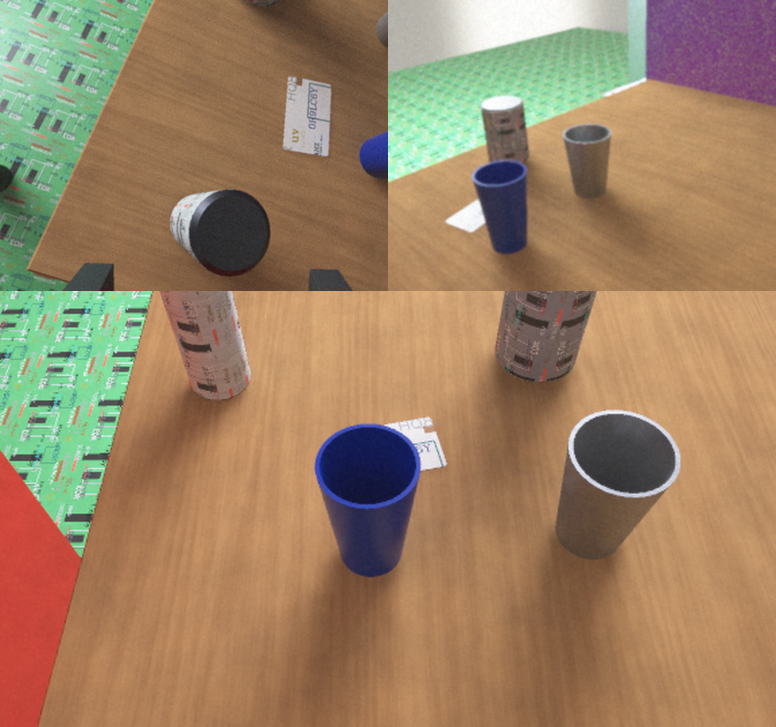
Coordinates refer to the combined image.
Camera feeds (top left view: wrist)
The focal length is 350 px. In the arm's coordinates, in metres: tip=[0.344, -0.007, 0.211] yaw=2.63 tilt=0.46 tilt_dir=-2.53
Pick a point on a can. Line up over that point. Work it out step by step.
Can: at (222, 230)
Where the gripper would land: (162, 232)
Error right in the image ≈ 0.026 m
Error up in the image ≈ 0.011 m
Image right, in the arm's axes = (cos(yaw), sin(yaw)) = (cos(2.63), sin(2.63)) = (-0.872, 0.490)
Image up, in the arm's axes = (-sin(yaw), cos(yaw)) = (-0.490, -0.872)
Move = error right · image right + error up · image up = 0.026 · (-0.872, 0.490) + 0.011 · (-0.490, -0.872) = (-0.028, 0.003) m
Goal = tip + move = (0.344, -0.007) + (-0.028, 0.003) = (0.316, -0.004) m
Length of the move = √((-0.028)² + 0.003²) = 0.028 m
Lined up to begin with (within 0.02 m)? 0.028 ≥ 0.02, so no
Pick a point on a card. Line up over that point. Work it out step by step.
Card: at (307, 117)
Where the gripper would land: (162, 232)
Error right in the image ≈ 0.152 m
Error up in the image ≈ 0.127 m
Image right, in the arm's axes = (cos(yaw), sin(yaw)) = (cos(2.63), sin(2.63)) = (-0.872, 0.490)
Image up, in the arm's axes = (-sin(yaw), cos(yaw)) = (-0.490, -0.872)
Move = error right · image right + error up · image up = 0.152 · (-0.872, 0.490) + 0.127 · (-0.490, -0.872) = (-0.195, -0.036) m
Goal = tip + move = (0.344, -0.007) + (-0.195, -0.036) = (0.149, -0.043) m
Length of the move = √((-0.195)² + (-0.036)²) = 0.198 m
Lined up to begin with (within 0.02 m)? 0.198 ≥ 0.02, so no
